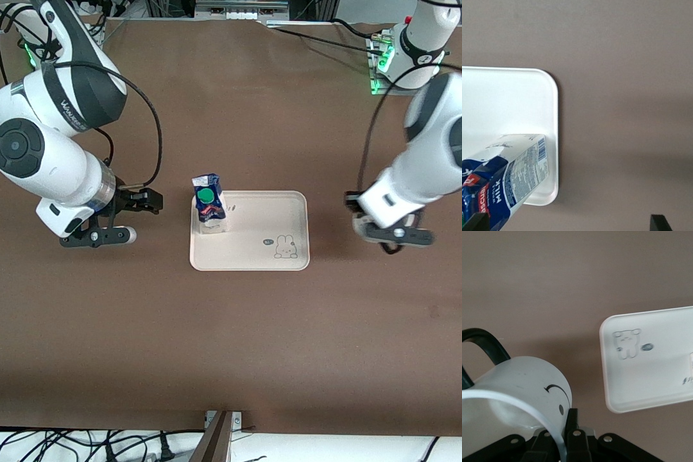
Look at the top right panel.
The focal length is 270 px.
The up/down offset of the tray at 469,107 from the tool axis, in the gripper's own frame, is 5 cm up.
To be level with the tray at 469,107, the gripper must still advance 28 cm.
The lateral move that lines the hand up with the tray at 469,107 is 18 cm to the left.
